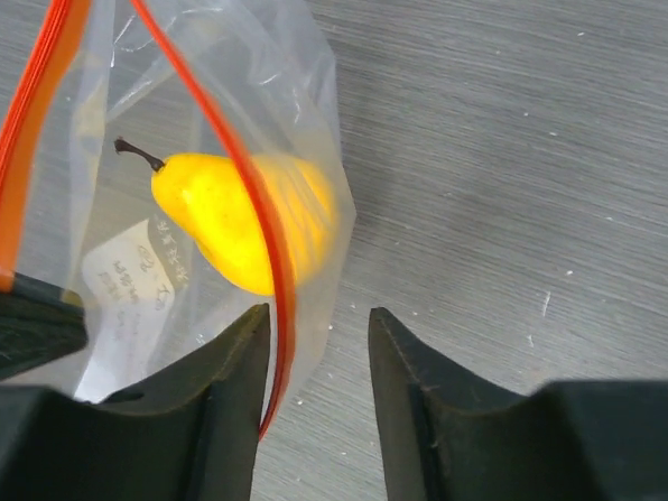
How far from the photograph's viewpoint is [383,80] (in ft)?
1.05

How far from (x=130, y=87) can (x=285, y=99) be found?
145mm

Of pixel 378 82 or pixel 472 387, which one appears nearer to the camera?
pixel 472 387

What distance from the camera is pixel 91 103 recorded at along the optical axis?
1.261 feet

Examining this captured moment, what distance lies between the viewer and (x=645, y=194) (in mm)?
278

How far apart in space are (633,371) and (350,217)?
0.688 ft

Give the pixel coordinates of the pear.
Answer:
[242, 219]

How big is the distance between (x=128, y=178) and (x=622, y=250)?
0.38 m

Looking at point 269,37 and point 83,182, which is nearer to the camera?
point 269,37

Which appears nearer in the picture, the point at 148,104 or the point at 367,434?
the point at 367,434

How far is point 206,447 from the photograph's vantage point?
70mm

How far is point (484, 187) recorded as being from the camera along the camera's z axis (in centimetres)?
30.2

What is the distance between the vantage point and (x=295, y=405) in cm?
33.6

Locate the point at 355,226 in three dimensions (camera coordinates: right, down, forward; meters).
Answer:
(0.016, -0.017, 0.324)

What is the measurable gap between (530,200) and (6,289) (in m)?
0.29

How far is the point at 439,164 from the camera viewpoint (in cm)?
31.0

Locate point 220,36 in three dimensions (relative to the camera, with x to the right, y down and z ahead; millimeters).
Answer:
(-89, -167, 343)

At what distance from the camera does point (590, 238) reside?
0.937ft
